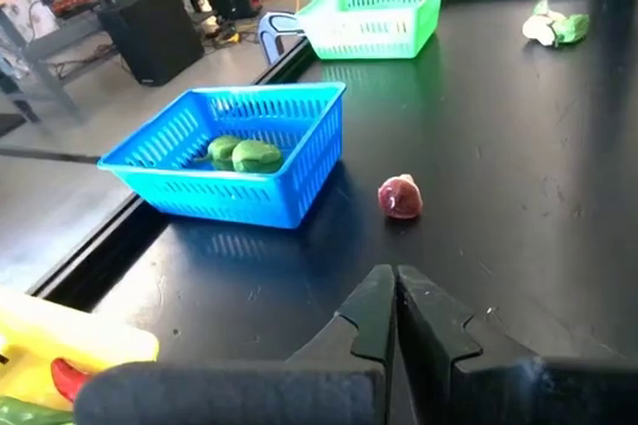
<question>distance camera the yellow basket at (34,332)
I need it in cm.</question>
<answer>Roughly 19.1cm from the viewpoint.</answer>
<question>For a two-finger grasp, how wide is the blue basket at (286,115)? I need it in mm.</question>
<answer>roughly 166mm</answer>
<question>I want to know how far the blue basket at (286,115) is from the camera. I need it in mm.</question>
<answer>315mm or so.</answer>
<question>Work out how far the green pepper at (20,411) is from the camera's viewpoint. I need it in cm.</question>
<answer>The green pepper at (20,411) sits about 18.9cm away.</answer>
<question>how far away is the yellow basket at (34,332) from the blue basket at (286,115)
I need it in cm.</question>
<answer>About 21.3cm, straight-line.</answer>
